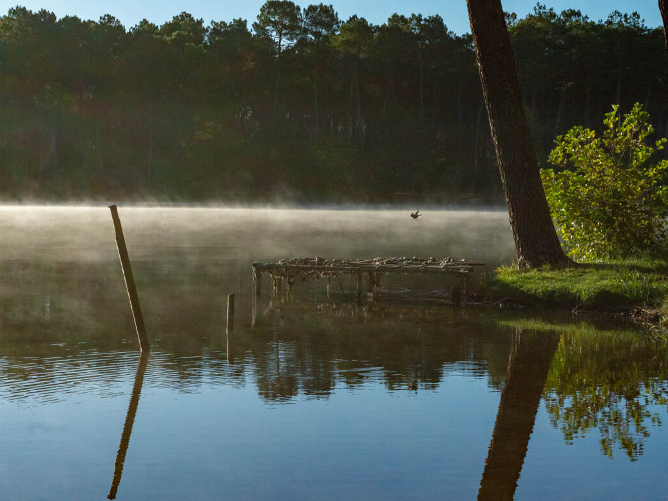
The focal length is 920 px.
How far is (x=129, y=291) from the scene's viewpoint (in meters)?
11.9

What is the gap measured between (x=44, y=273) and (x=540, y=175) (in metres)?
12.2

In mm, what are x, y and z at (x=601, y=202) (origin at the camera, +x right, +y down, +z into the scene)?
(5384, -964, 18444)

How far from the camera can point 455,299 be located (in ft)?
56.2

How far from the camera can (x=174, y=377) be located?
1044 cm

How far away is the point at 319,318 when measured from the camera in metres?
15.5

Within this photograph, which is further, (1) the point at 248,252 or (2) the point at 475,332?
(1) the point at 248,252

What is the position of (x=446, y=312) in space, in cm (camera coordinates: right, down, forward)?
(195, 108, 1598)

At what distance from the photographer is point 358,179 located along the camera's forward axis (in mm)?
79179

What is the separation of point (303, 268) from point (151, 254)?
1186 centimetres

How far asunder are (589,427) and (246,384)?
3771 millimetres

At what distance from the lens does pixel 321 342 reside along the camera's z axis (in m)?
12.9

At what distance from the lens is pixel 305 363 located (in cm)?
1135

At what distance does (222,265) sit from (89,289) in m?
6.23

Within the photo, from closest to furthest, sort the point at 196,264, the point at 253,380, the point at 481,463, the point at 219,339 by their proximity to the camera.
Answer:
the point at 481,463 < the point at 253,380 < the point at 219,339 < the point at 196,264

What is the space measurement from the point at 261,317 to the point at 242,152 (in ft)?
212

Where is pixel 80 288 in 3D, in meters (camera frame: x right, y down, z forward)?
(-5.37, 0.81, 19.51)

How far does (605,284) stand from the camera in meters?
15.6

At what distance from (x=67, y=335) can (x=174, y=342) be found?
1.75m

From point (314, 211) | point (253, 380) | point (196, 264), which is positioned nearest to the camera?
point (253, 380)

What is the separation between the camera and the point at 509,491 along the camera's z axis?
663cm

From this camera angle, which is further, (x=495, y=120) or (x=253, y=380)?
(x=495, y=120)

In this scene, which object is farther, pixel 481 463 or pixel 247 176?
pixel 247 176
